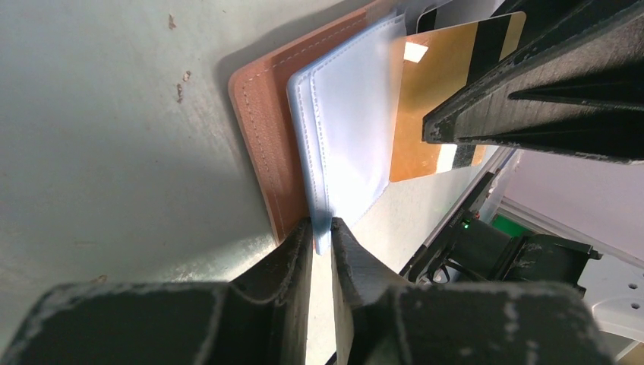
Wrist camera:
### What is the true 3D distance from the surface at (388, 168) to the surface at (228, 161)? Use a full sentence.
The vector from the surface at (388, 168) to the surface at (228, 161) has a length of 0.093 m.

### What is the true 3D distance from the surface at (323, 93) to the surface at (36, 95)? Use a full sentence.
The vector from the surface at (323, 93) to the surface at (36, 95) has a length of 0.076 m.

### What is the true 3D distance from the surface at (397, 131) to the surface at (415, 273)? Use a full sentence.
The vector from the surface at (397, 131) to the surface at (415, 273) has a length of 0.251 m.

### Which sits closer to the camera, the surface at (323, 93) or the surface at (388, 168), in this frame? Use a full sentence.
Of the surface at (323, 93) and the surface at (388, 168), the lower depth value goes to the surface at (323, 93).

### Which is closer: the surface at (228, 161), the surface at (397, 131)? Use a full sentence.
Looking at the surface at (228, 161) and the surface at (397, 131), what sits nearer the lens is the surface at (228, 161).

### Does the camera see the surface at (36, 95) at a greater distance than the surface at (461, 185)? (Y/N)
N

### I want to know how far the surface at (415, 273) is from the camera. Use a full sentence.
The z-distance from the camera to the surface at (415, 273) is 0.366 m.

